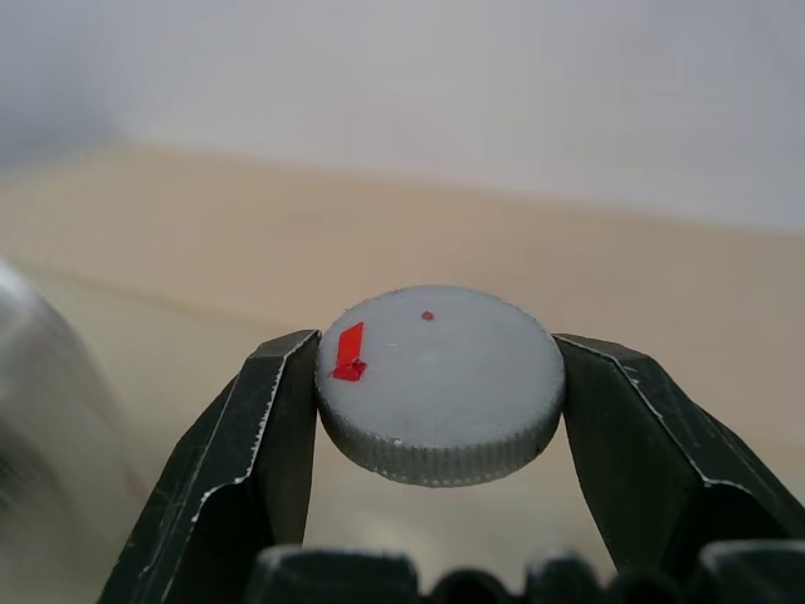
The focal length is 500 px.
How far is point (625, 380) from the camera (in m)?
0.07
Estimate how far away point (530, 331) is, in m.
0.10
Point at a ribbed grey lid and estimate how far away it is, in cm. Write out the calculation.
Pixel: (443, 389)
Opposite edges: (317, 386), (562, 386)
Span in the image = 562 - 317 = 245 px
True span ~ 4.4 cm
Depth = focal length * true span / span in the image = 500 * 4.4 / 245 = 9.0 cm
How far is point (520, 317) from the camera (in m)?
0.10
